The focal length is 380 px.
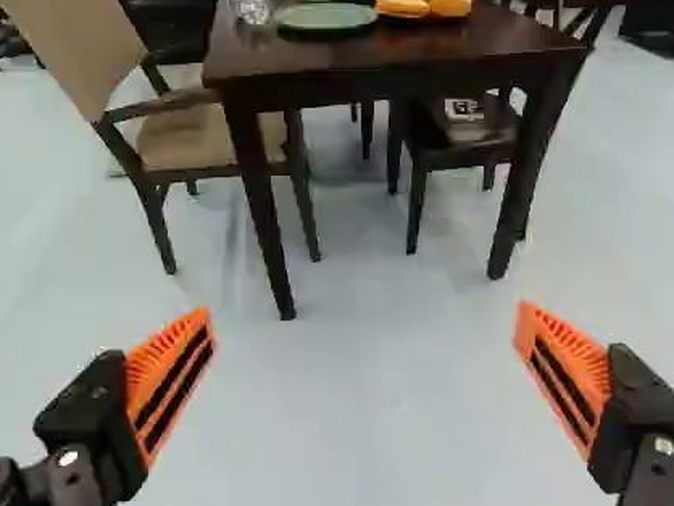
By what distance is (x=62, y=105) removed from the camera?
232.0 cm

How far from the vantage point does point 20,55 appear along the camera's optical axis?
3.164 metres

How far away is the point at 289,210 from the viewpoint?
151.2 centimetres

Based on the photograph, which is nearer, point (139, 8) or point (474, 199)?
point (474, 199)

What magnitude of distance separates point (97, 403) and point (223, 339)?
3.378ft

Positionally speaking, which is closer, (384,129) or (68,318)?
(68,318)

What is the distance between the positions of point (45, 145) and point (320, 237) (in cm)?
153.9

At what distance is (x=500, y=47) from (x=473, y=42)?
6.0 cm

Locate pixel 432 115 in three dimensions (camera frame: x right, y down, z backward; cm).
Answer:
(29.9, -43.3, -116.5)

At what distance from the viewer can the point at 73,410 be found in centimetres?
11.9

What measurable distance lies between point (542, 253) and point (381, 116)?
45.94 inches

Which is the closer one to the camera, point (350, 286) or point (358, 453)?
point (358, 453)

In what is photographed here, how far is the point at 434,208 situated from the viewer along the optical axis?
1488 mm

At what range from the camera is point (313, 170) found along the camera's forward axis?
172.1 centimetres

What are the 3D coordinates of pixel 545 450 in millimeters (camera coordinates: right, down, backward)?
(471, 445, -847)

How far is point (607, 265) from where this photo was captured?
1.234m

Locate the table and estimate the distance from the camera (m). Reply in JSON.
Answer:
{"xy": [405, 53], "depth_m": 0.721}

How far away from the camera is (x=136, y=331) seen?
3.716 feet
